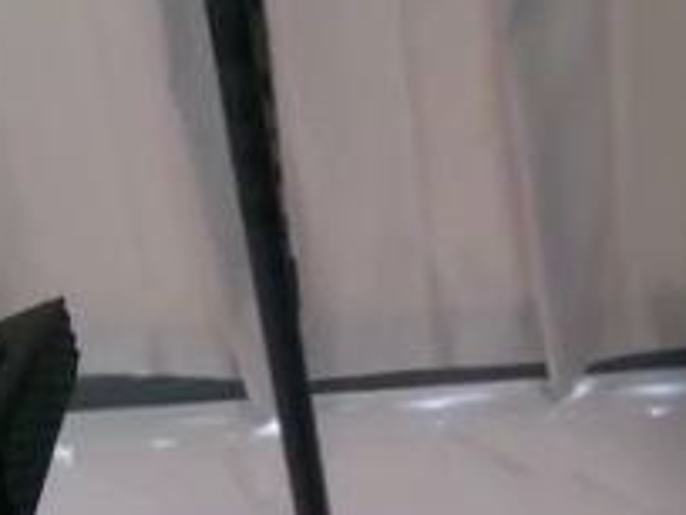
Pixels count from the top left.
The scene depth at the spot at 381,513 is 126 cm.
The spot at 270,8 lies at roughly 139 cm from the camera.
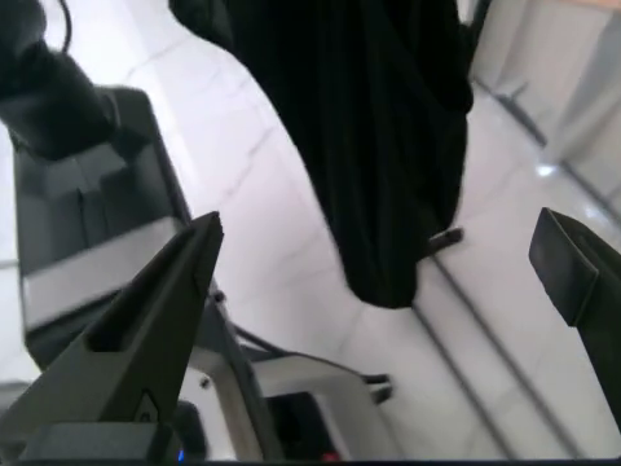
The scene depth at the spot at 259,280 is 128 cm.
The spot at 65,84 lies at roughly 40 cm from the camera.
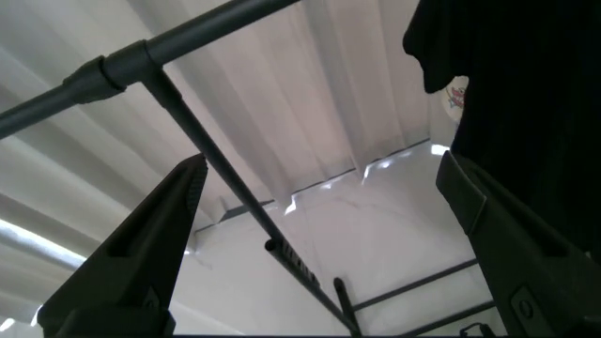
The scene depth at the spot at 115,119 is 111 cm.
The spot at 275,271 lies at roughly 133 cm from the camera.
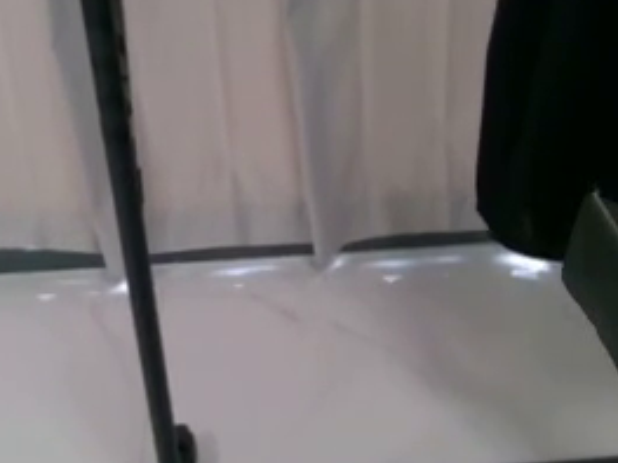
The scene depth at the spot at 351,207 is 150 cm.
The spot at 325,24 lies at roughly 137 cm from the camera.
